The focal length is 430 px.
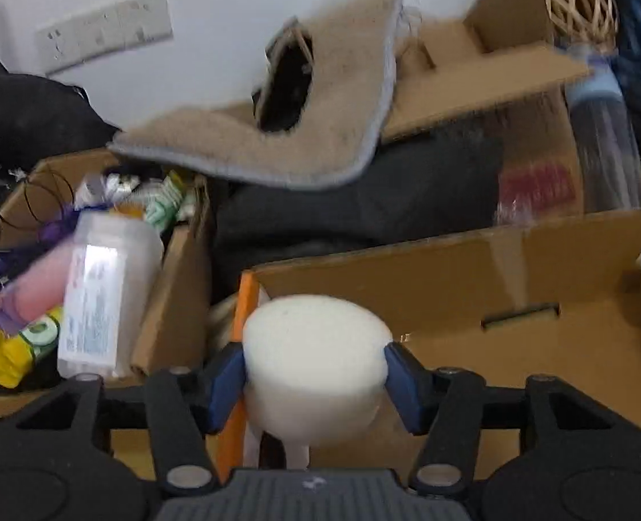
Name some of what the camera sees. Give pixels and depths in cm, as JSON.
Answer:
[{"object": "white foam puck", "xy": [317, 350], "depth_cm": 13.7}, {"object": "open cardboard box", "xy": [521, 275], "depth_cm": 23.7}, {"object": "white labelled tub", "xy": [106, 298], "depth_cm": 18.0}]

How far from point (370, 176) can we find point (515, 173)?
0.19 m

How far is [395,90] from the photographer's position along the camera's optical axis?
1.151ft

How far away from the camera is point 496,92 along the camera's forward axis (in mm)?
290

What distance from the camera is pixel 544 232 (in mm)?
220

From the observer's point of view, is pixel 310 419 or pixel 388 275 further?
pixel 388 275

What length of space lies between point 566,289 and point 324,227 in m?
0.16

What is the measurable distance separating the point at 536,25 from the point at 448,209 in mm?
284

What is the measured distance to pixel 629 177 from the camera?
331 millimetres

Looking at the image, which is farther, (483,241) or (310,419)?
(483,241)

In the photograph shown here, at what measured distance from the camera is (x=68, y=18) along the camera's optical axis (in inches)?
21.74

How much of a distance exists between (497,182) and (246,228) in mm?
169

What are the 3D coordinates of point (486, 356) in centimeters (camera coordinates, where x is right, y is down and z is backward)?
(9.9, 5.8, -23.9)

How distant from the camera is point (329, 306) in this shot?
15.5cm

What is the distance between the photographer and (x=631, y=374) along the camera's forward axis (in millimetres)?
205

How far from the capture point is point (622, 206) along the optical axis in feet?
1.07

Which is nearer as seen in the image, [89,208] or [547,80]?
[547,80]

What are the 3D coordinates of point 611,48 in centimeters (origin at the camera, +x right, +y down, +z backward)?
(47.4, -33.8, -51.0)
